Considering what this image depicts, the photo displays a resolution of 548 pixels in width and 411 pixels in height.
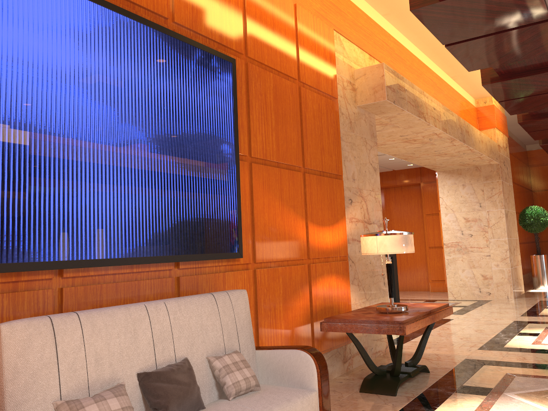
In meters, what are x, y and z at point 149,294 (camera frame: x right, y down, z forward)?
(-0.71, 0.51, 3.05)

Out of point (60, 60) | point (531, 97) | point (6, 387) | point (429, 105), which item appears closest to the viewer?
point (6, 387)

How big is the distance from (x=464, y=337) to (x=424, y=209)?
6664 mm

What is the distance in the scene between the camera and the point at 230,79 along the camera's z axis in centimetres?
376

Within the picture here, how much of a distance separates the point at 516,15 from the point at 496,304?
6.33 metres

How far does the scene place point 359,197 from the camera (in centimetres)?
566

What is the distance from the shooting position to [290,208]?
4396 millimetres

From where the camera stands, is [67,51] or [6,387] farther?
[67,51]

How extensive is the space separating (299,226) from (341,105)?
169cm

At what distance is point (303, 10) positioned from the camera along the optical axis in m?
4.89

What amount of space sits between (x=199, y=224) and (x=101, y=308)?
38.2 inches

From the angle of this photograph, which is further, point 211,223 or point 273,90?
point 273,90

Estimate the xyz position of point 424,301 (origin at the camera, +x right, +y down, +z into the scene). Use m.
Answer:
(3.09, 1.97, 10.86)

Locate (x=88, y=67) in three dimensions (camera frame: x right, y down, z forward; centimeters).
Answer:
(-97, -72, 275)

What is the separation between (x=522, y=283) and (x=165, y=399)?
1076 cm

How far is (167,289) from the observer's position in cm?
317

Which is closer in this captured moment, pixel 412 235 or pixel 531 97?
pixel 412 235

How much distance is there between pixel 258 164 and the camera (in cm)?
406

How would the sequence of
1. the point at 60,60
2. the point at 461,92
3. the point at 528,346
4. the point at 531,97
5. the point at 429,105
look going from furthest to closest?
the point at 461,92
the point at 531,97
the point at 429,105
the point at 528,346
the point at 60,60

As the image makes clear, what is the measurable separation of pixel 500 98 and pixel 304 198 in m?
4.72

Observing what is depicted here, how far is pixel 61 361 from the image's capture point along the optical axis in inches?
88.3

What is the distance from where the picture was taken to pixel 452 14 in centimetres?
480

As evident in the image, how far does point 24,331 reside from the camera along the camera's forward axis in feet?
7.10
